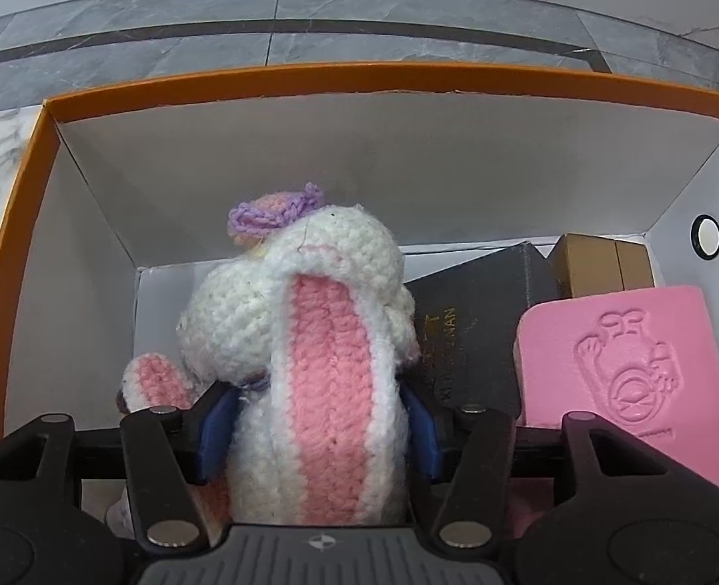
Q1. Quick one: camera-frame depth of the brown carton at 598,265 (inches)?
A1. 7.1 in

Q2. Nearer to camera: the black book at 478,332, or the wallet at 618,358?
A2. the wallet

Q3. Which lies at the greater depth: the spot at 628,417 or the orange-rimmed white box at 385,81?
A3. the orange-rimmed white box at 385,81

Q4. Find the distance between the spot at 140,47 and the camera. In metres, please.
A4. 0.907 m

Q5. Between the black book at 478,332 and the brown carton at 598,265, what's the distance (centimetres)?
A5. 6.3 cm

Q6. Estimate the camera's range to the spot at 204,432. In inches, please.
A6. 3.8 in

